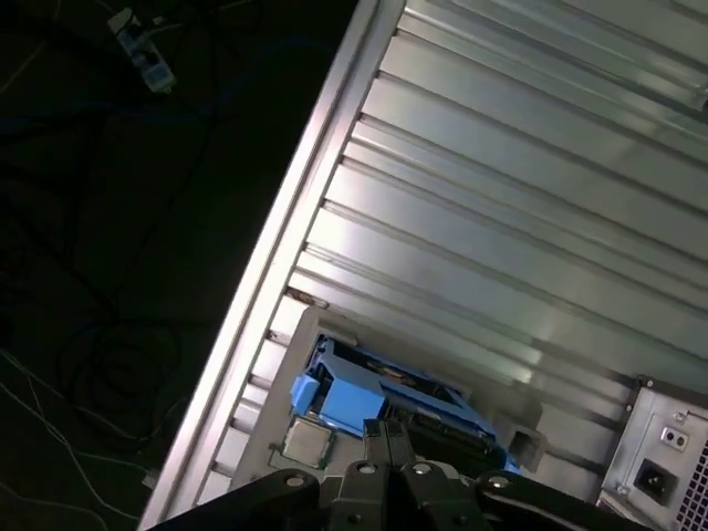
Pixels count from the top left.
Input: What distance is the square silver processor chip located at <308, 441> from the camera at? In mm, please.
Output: about 343 millimetres
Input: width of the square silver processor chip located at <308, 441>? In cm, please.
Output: about 3.5 centimetres
